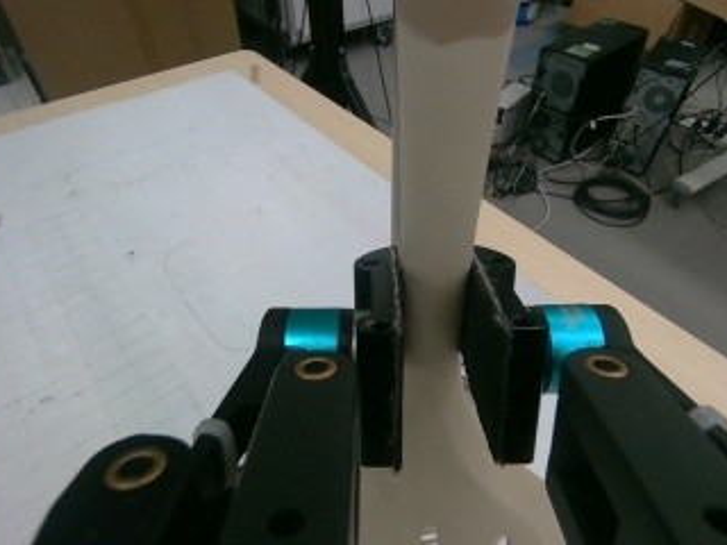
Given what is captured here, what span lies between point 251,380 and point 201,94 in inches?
26.43

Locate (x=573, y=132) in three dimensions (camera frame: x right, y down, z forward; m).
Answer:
(0.689, -0.458, 1.591)

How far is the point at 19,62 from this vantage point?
202.6 centimetres

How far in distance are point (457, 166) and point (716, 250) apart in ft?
5.339

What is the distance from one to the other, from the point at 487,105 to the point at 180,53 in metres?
2.148

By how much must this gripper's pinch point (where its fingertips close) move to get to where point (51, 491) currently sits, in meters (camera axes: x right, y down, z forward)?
(-0.197, 0.124, 0.185)

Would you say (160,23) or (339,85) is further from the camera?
(160,23)

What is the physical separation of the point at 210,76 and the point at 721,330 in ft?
4.162

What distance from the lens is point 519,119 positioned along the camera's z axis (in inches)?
66.40

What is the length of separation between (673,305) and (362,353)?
1413mm

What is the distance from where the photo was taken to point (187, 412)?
33.1cm

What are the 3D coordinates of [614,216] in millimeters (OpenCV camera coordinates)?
(769, -170, 1482)

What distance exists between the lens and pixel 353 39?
248.3 centimetres

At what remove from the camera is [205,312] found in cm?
39.2

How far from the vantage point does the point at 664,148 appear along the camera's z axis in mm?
1743

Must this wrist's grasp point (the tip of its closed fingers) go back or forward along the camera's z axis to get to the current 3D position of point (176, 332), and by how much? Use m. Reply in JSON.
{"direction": "forward", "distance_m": 0.266}

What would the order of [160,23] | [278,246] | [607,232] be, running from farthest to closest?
[160,23]
[607,232]
[278,246]

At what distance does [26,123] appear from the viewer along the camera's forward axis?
63.9cm

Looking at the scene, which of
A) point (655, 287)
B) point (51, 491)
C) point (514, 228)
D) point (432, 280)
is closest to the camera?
point (432, 280)

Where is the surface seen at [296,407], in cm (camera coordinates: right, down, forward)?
(-0.8, 1.7, 6.1)

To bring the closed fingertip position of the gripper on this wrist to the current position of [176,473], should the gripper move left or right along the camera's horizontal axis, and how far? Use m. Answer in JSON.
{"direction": "left", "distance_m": 0.033}

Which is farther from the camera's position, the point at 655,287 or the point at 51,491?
the point at 655,287

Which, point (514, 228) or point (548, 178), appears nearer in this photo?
point (514, 228)

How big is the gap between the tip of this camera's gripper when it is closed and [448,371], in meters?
0.018

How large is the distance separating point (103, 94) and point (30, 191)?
246 millimetres

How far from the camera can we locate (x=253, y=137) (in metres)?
0.580

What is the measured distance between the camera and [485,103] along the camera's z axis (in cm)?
8.0
